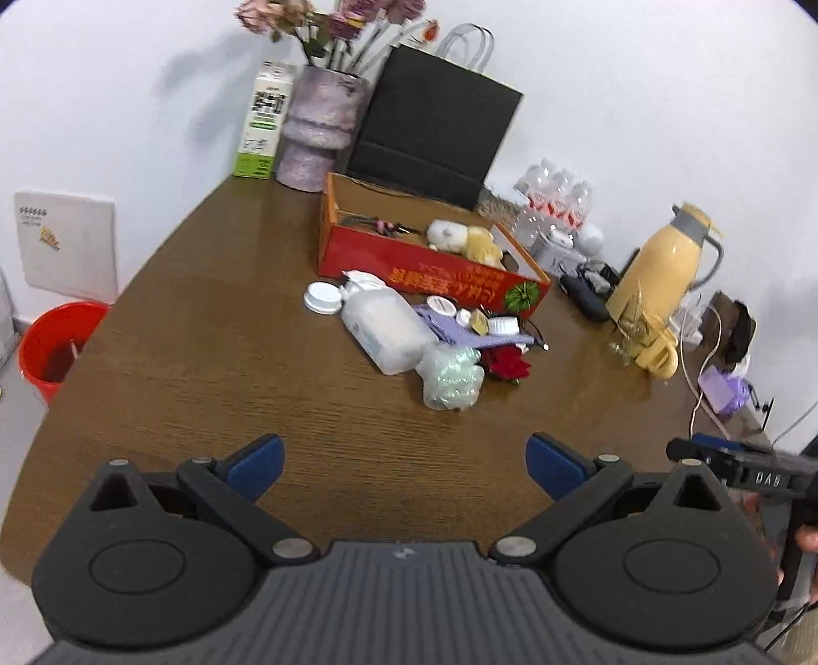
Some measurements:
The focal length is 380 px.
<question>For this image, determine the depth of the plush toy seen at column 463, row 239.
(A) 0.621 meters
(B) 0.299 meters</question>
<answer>(A) 0.621 meters</answer>
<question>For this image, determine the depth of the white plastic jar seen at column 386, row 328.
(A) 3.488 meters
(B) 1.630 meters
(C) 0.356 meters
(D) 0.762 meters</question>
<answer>(C) 0.356 meters</answer>
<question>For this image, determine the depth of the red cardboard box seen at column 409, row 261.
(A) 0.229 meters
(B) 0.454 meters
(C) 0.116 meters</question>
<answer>(B) 0.454 meters</answer>
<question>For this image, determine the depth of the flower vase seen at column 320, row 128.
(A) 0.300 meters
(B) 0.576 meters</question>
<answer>(B) 0.576 meters</answer>
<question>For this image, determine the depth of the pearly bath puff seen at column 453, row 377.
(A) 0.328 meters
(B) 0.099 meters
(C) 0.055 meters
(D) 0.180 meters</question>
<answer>(A) 0.328 meters</answer>
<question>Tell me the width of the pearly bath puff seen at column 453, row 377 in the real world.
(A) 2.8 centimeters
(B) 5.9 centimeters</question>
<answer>(B) 5.9 centimeters</answer>
